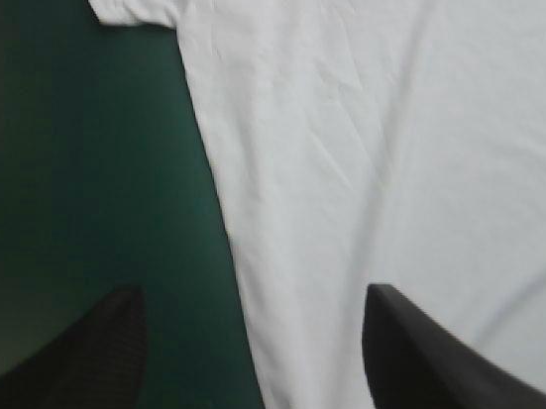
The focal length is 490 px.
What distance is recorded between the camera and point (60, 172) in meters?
0.33

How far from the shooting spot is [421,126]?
358 millimetres

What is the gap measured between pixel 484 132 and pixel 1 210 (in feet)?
1.12

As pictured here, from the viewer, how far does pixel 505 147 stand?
1.180 ft

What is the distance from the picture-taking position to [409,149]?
1.160ft

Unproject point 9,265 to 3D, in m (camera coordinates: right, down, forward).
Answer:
(-0.172, 0.040, 0.318)

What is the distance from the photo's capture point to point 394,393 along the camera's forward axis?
0.330 feet

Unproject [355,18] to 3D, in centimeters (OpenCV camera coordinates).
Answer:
(6.2, -14.1, 37.1)

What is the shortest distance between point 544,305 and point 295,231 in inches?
6.76

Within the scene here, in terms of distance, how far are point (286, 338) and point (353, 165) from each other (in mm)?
127

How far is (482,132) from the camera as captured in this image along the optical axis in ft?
1.18

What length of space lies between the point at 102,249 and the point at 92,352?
254 millimetres

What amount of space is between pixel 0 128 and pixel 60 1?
0.10 meters

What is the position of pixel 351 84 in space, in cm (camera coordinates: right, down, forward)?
(5.7, -8.8, 36.0)

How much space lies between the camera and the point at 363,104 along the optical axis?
0.36 meters

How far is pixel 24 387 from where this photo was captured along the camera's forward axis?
0.241 ft

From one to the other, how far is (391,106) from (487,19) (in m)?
0.11

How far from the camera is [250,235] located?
1.094ft
